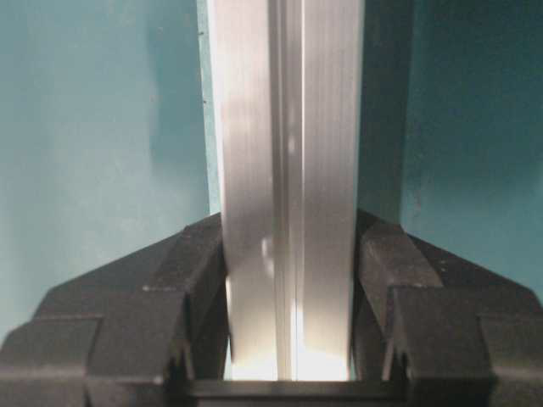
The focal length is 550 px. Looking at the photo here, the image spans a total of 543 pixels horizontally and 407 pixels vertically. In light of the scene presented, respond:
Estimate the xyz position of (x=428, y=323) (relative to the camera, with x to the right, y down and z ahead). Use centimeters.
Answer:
(2.3, 1.6, 7.8)

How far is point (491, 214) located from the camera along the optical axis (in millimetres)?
163

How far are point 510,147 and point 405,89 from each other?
34 mm

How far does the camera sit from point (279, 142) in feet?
0.368

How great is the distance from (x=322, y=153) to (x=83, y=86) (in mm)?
86

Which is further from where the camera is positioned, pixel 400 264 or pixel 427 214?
pixel 427 214

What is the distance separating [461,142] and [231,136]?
0.254ft

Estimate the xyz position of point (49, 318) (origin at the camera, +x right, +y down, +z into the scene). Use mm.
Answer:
(-32, 16, 81)

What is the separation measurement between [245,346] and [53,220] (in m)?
0.089

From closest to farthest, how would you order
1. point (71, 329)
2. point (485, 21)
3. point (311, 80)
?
point (71, 329), point (311, 80), point (485, 21)

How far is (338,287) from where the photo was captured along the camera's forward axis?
0.119 metres

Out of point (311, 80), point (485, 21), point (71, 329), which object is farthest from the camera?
point (485, 21)

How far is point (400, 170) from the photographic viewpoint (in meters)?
0.160

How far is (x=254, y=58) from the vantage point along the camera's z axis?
104mm

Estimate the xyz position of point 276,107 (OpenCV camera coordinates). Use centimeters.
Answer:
(0.1, -2.1, 10.9)

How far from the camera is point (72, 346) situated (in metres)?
0.074

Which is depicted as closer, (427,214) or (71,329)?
(71,329)

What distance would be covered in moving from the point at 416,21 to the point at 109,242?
0.115m

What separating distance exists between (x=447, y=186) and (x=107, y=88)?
103mm

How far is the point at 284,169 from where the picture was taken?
115mm

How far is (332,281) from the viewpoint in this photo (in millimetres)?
119

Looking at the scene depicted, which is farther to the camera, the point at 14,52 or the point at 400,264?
the point at 14,52

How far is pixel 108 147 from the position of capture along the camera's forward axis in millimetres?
167
